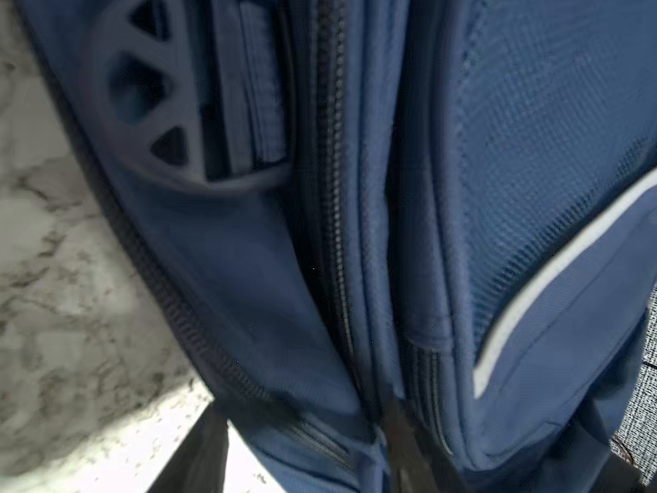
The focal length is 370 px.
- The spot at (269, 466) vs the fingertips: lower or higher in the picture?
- Lower
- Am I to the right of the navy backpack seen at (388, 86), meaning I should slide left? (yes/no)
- No
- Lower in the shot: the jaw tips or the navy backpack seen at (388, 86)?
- The jaw tips
